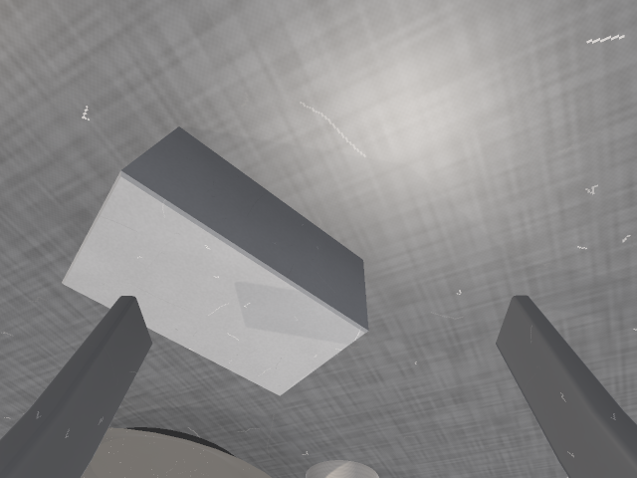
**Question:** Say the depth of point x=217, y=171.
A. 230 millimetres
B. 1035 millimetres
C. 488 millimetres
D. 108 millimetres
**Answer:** D

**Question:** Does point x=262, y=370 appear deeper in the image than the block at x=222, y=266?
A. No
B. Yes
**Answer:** B

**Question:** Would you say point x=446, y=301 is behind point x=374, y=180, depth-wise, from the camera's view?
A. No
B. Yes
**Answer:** B

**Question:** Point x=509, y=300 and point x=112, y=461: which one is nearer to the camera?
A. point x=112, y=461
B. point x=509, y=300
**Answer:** B

